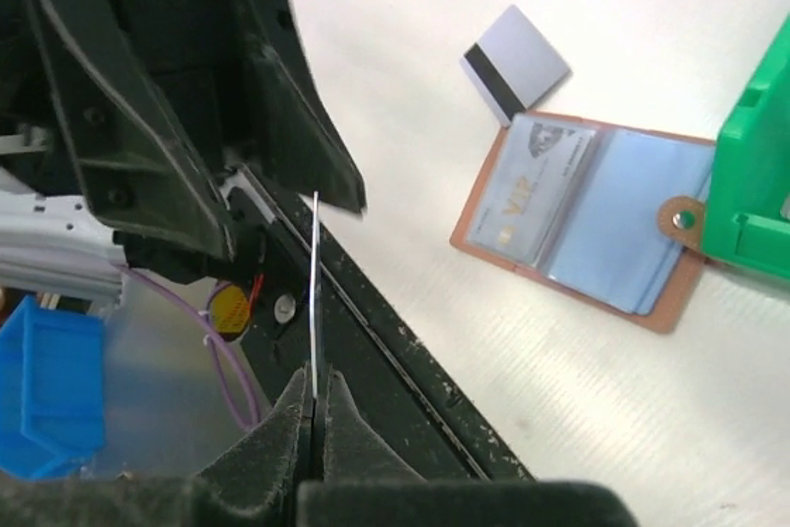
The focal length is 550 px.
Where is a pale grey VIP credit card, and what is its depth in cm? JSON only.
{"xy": [544, 152], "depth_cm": 35.3}
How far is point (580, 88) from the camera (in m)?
0.352
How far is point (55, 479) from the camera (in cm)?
81.1
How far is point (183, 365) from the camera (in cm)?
66.2
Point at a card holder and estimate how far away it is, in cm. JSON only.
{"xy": [569, 195], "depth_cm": 33.7}
